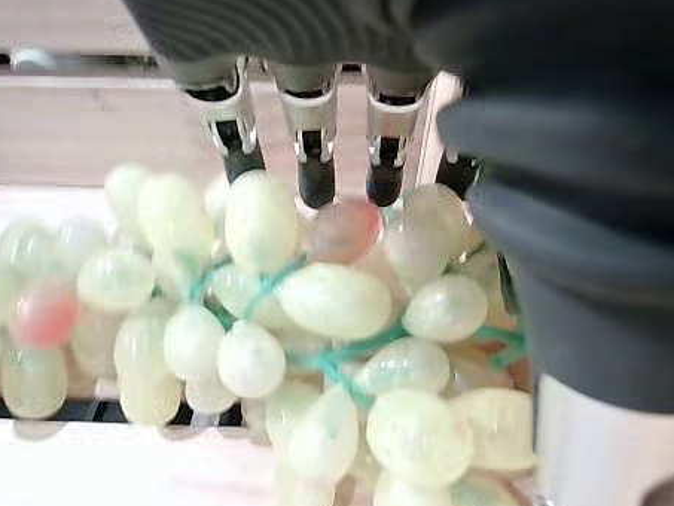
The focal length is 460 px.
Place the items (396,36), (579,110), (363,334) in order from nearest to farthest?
(579,110)
(396,36)
(363,334)

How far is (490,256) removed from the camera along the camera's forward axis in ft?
0.466

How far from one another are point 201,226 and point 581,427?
0.126 meters

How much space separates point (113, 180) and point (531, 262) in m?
0.147

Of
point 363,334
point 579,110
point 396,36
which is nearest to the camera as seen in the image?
point 579,110

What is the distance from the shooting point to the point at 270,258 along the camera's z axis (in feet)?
0.477

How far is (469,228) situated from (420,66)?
65mm

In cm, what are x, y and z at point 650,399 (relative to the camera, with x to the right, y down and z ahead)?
(3.8, 1.8, 5.5)

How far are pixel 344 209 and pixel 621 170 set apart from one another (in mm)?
113

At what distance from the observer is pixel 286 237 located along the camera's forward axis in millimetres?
147

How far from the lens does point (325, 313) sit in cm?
13.5

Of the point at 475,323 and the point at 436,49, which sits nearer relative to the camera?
the point at 436,49

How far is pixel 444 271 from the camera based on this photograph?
0.144 m

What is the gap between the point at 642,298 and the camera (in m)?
0.051

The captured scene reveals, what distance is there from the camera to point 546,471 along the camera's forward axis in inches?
2.71

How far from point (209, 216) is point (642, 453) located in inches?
5.36

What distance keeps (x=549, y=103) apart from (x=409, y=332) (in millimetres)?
95

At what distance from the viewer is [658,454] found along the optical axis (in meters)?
0.057

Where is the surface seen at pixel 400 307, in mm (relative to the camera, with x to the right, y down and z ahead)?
(20, 17, 143)

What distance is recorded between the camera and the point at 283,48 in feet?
0.272

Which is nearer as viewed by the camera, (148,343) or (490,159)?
(490,159)

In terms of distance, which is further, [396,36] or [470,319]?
[470,319]

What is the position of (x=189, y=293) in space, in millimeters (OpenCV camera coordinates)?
(-47, 13, 149)
